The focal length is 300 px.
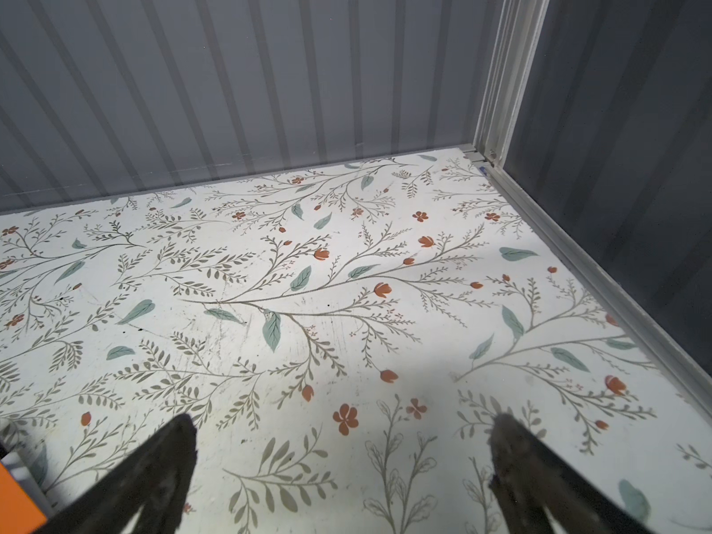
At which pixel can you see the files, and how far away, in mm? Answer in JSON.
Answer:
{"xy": [25, 476], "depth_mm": 176}

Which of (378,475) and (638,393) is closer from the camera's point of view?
(378,475)

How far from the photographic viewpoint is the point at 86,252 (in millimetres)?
324

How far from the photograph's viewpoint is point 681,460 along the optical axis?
0.172 meters

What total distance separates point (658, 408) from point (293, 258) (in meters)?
0.284

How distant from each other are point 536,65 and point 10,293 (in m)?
0.598

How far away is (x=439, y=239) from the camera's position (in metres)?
0.305

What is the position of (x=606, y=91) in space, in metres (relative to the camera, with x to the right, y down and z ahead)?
(0.222, -0.146, 0.271)

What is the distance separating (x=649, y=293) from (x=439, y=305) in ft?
0.563

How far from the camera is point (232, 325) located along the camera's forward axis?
0.247 meters

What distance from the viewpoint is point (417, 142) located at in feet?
1.421

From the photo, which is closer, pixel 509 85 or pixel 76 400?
pixel 76 400

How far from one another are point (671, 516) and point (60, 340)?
421 millimetres

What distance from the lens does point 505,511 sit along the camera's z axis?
0.309 feet

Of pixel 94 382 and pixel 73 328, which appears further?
pixel 73 328

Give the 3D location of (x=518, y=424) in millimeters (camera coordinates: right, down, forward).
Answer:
(46, 42, 89)

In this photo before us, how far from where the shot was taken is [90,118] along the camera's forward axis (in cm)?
35.2

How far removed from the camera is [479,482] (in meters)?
0.169
